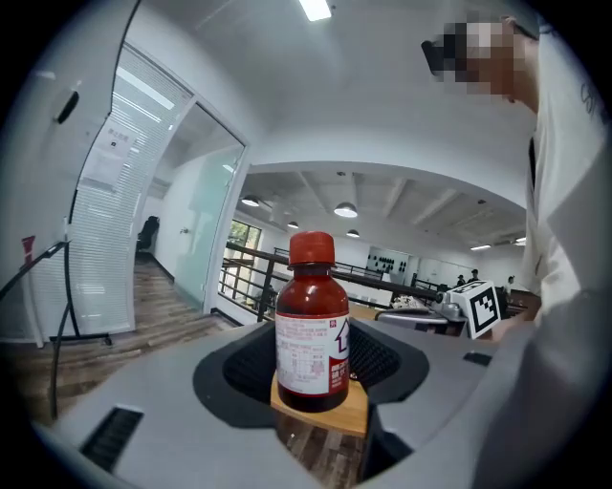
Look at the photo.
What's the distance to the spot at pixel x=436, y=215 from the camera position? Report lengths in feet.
I'd say 13.3 ft.
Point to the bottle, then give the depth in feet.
x=313, y=326, 0.2 ft
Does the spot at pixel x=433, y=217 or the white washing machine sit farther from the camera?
I can't find the white washing machine in this picture.
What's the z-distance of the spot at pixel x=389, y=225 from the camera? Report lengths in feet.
Estimated at 19.8 ft.
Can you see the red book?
no
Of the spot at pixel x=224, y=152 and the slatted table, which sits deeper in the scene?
I can't see the slatted table here.
